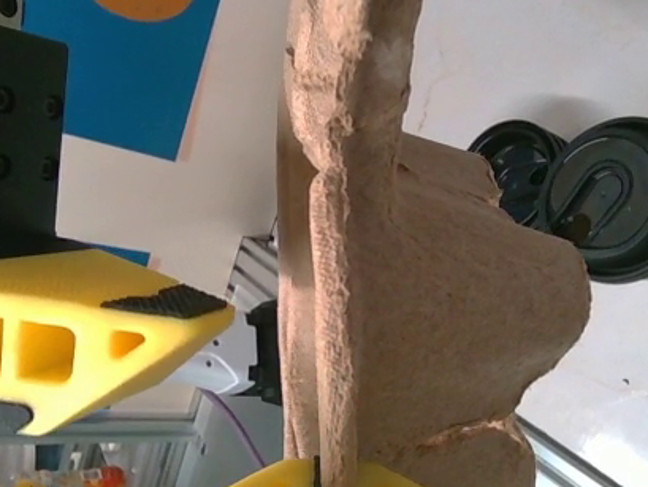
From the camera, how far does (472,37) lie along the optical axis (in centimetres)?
59.0

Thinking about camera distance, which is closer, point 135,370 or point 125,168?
point 135,370

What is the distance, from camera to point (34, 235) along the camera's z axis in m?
0.161

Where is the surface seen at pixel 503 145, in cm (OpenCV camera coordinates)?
(13.6, -7.4, 47.6)

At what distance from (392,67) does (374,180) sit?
13 mm

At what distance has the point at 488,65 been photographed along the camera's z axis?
1.860 feet

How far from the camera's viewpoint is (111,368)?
0.352 feet

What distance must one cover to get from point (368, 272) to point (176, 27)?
742mm

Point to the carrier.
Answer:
[452,270]

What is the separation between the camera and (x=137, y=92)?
74.5cm

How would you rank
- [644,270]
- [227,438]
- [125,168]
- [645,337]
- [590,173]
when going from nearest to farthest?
[644,270]
[590,173]
[645,337]
[125,168]
[227,438]

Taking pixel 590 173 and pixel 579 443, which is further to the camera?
pixel 579 443

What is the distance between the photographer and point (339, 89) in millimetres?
67

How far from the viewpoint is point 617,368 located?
1.386 ft

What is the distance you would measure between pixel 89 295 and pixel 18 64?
72 mm

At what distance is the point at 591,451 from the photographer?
0.426 meters

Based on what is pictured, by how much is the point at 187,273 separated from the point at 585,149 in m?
0.620

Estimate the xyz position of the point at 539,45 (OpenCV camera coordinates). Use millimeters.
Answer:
(180, -165, 525)
